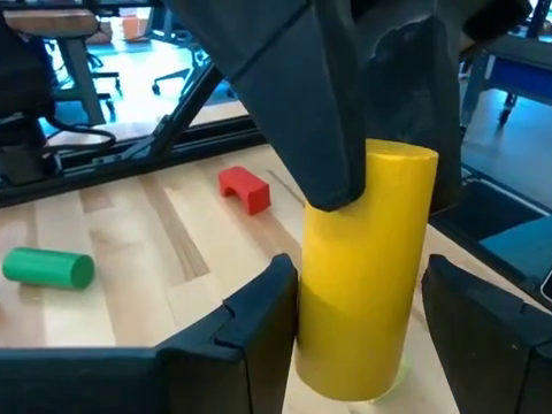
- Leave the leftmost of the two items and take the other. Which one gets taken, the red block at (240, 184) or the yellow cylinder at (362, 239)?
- The yellow cylinder
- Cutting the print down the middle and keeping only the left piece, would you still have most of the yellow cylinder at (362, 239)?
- No
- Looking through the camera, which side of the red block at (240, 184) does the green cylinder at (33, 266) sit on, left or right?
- Left
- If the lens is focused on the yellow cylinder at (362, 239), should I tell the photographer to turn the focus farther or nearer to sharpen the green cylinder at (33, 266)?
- Farther
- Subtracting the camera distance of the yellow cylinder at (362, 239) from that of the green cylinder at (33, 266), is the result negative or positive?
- Positive
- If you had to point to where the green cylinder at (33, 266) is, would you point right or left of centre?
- Left
